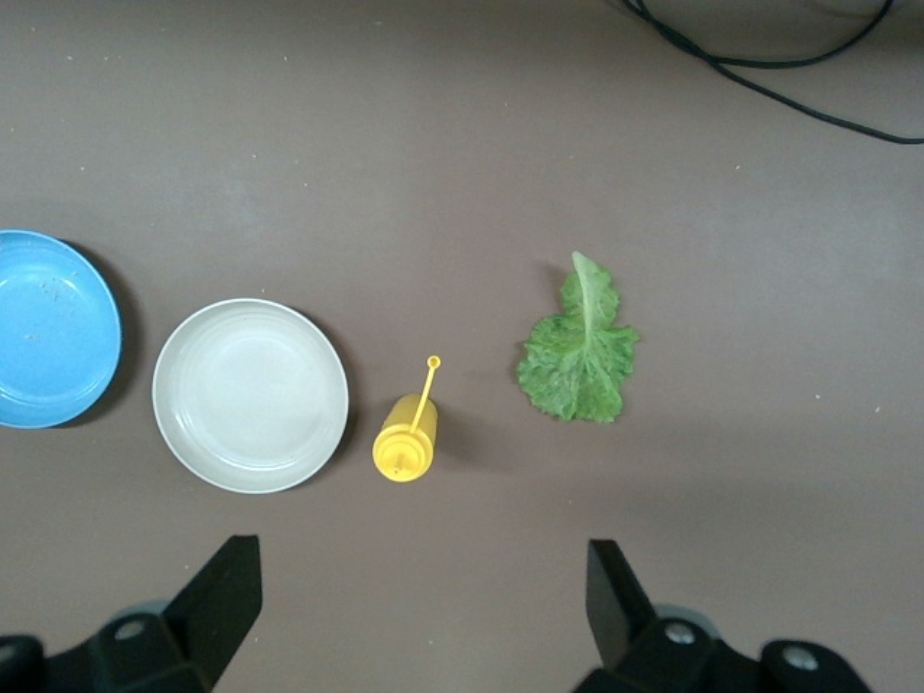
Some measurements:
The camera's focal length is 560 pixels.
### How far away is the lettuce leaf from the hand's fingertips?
It measures 41.2 cm.

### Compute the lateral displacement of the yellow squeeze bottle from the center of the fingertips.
Maybe 3.6 cm left.

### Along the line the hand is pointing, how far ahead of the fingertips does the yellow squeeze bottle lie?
26.3 cm from the fingertips.

